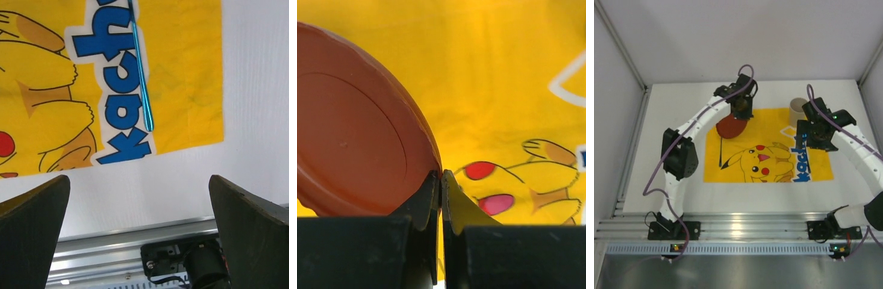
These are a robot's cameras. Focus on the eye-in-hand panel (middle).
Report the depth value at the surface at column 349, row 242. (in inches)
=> About 1.2 inches.
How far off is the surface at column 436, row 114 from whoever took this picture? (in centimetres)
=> About 26.2 centimetres.
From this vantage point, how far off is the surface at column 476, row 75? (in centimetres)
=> About 25.5 centimetres.
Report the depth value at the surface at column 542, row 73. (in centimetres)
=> About 26.6 centimetres.
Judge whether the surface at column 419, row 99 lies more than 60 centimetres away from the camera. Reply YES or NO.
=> NO.
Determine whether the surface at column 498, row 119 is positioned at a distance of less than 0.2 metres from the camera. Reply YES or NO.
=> NO.
